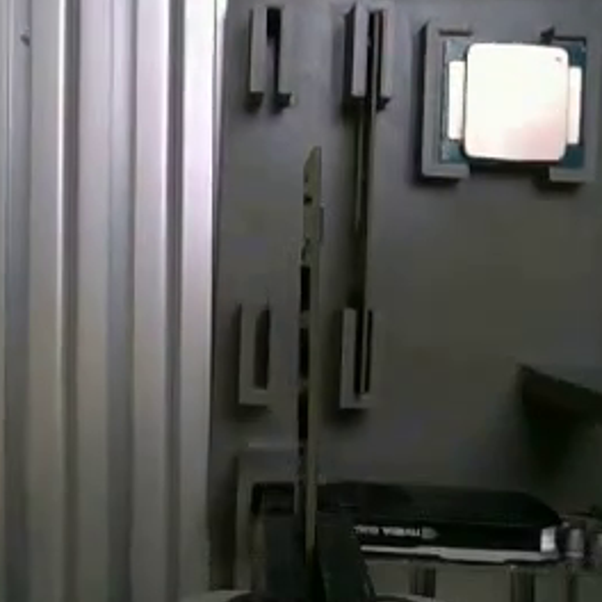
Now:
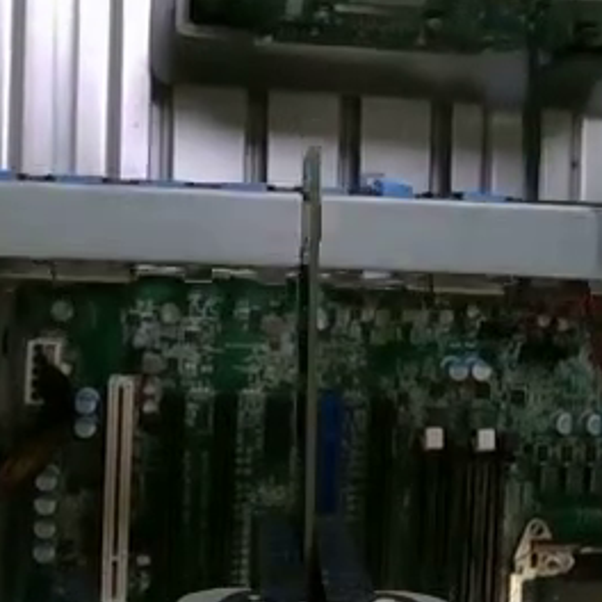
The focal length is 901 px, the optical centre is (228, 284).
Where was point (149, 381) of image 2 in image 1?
out of view
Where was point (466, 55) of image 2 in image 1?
hidden
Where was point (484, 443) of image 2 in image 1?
out of view
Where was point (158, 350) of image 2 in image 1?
out of view
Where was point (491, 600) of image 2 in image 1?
out of view
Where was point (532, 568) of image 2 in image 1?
out of view
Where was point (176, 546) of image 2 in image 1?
out of view
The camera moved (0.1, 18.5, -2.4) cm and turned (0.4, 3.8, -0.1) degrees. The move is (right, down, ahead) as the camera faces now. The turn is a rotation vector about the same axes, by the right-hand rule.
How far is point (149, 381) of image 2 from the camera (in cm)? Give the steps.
Match in image 1: out of view, so can't triangulate
Depth ≈ 35.0 cm
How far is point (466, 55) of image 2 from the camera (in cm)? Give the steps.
Match in image 1: hidden, so can't triangulate
Depth ≈ 36.6 cm
